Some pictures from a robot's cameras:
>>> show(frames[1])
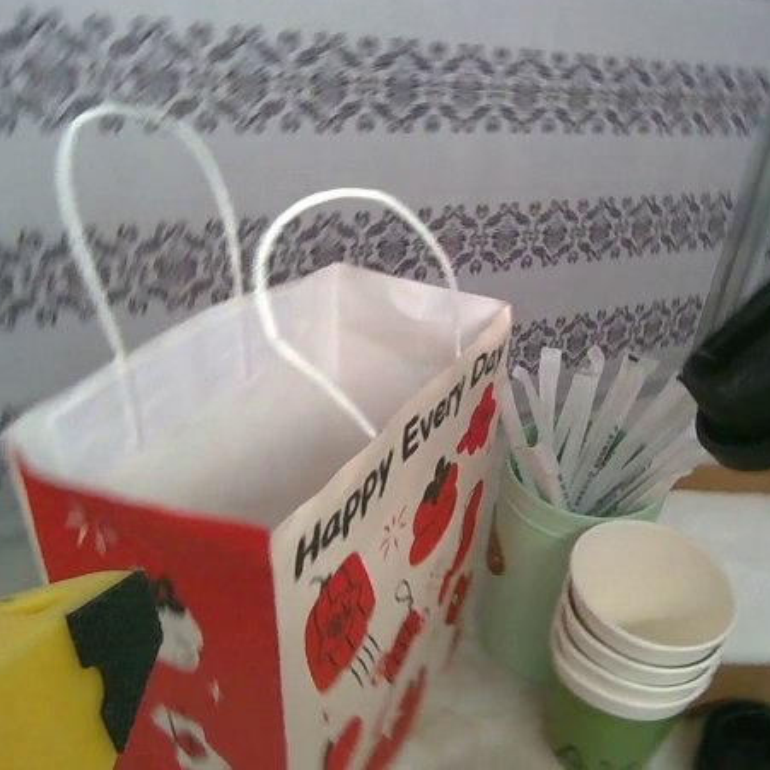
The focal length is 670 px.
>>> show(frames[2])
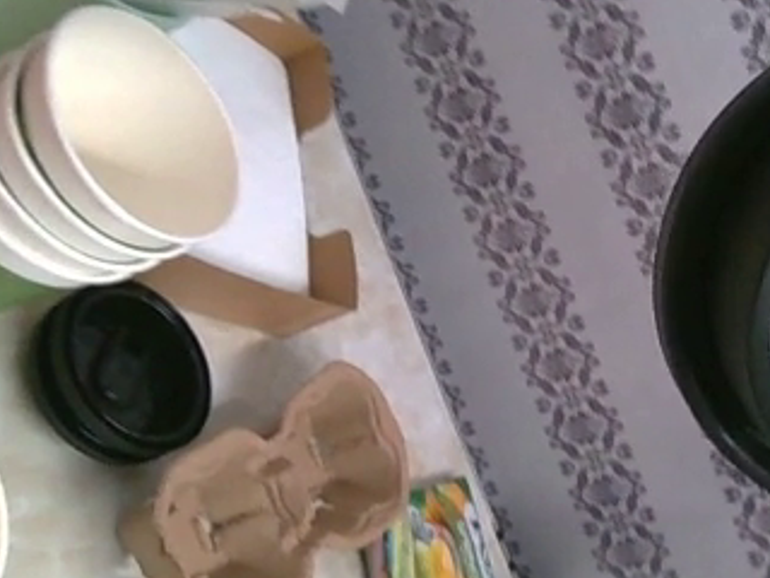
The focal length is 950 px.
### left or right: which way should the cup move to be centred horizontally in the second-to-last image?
left

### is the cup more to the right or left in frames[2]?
left

